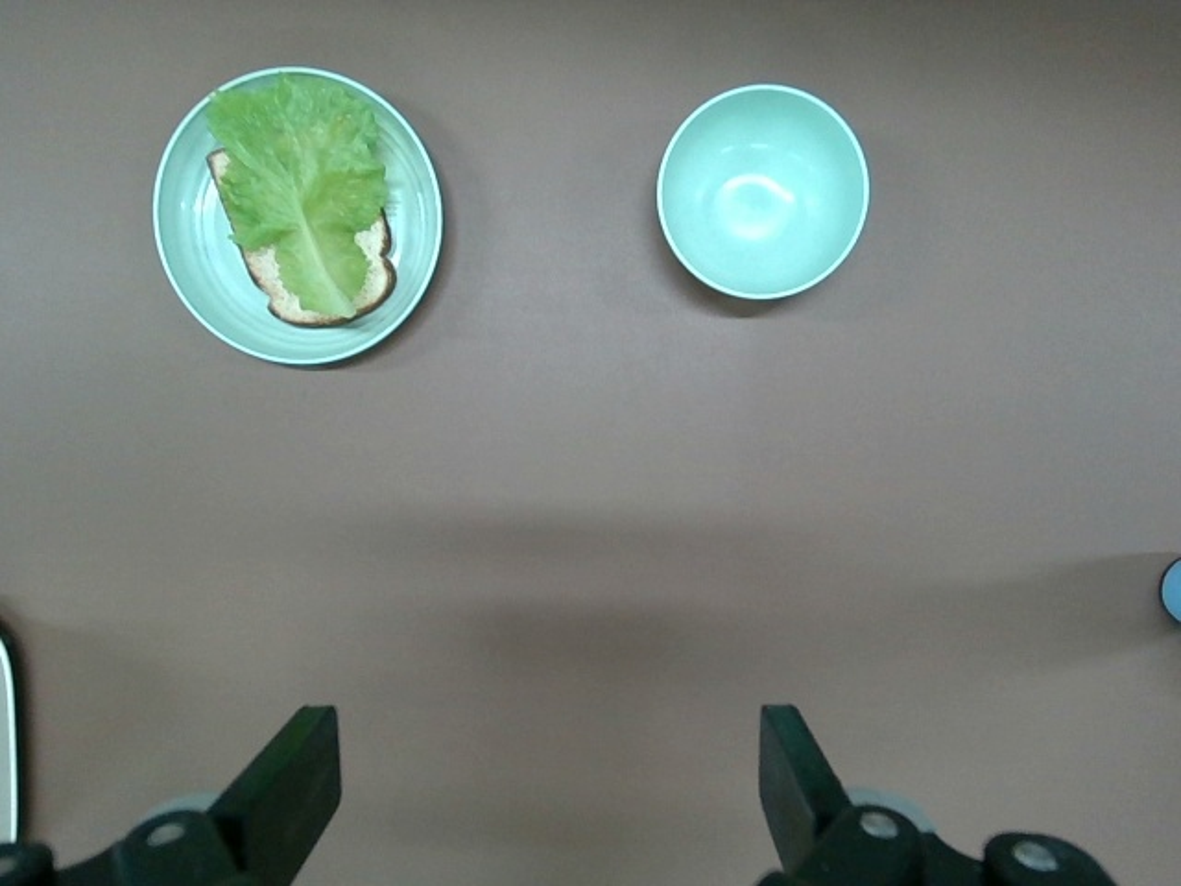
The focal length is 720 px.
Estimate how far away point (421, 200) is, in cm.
49.8
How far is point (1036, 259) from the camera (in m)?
0.506
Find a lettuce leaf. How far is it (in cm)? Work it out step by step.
Position in the image: (305, 176)
Edge pixels: (228, 211), (384, 183)
Apparent size = √((384 − 228)² + (211 − 183)²) = 158 px
Physical size ≈ 11.0 cm
Distance = focal length × physical size / apparent size = 720 × 11.0 / 158 = 50.1 cm
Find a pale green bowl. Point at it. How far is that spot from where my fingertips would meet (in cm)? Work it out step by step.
Where the fingertips would meet: pixel (551, 721), depth ≈ 16.4 cm
Pale green bowl: pixel (764, 174), depth ≈ 49.1 cm
Forward = object depth − fingertip depth = 49.1 − 16.4 = 32.7 cm
Right of the fingertips ≈ 12.6 cm
Down from the fingertips ≈ -25.3 cm
Total distance = √(forward² + right² + down²) = √(32.7² + 12.6² + (-25.3)²) = 43.2 cm
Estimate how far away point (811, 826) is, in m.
0.114
